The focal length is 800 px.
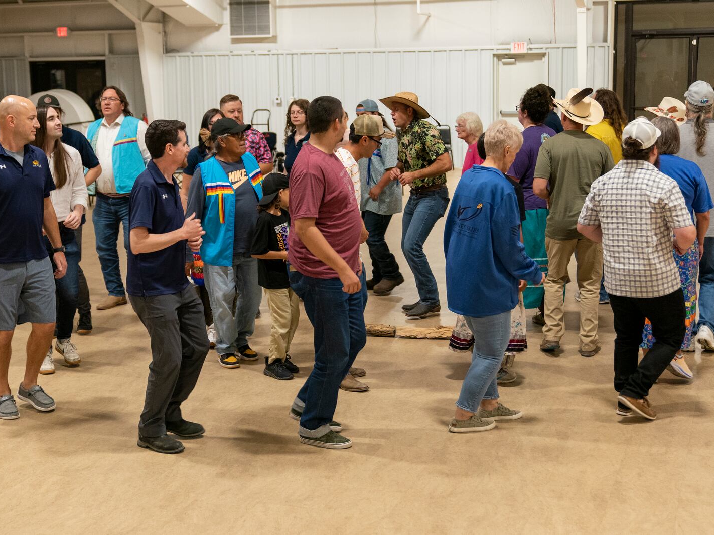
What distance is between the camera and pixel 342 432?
150 inches

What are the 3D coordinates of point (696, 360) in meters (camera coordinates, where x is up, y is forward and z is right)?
(-0.55, 4.74, 2.02)

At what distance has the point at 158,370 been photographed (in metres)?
3.45

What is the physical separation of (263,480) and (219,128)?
6.82 ft

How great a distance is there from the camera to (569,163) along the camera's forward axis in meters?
4.72

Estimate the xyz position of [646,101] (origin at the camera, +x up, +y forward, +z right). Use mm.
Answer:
(2926, 14009, 5086)

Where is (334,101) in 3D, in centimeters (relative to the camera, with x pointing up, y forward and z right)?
(71, 341, -10)

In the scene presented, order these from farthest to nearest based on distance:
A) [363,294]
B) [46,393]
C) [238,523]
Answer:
1. [46,393]
2. [363,294]
3. [238,523]

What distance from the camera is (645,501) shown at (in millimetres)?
3059

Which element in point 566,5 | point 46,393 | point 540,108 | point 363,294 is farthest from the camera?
point 566,5

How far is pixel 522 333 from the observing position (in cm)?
449

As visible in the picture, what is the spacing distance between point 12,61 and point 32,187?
1461 centimetres

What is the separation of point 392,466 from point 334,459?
0.86 feet

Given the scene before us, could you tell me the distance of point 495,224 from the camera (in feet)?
11.5

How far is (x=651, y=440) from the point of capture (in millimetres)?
3631

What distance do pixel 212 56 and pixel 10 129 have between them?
11756 millimetres

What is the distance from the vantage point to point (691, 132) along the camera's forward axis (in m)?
4.74

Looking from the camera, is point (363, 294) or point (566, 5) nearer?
point (363, 294)

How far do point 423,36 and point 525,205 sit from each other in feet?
32.2

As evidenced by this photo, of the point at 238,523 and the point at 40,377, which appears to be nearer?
the point at 238,523

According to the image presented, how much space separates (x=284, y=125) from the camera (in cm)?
1487

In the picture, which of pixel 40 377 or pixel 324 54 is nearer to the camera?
pixel 40 377

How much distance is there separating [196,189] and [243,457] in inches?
66.0
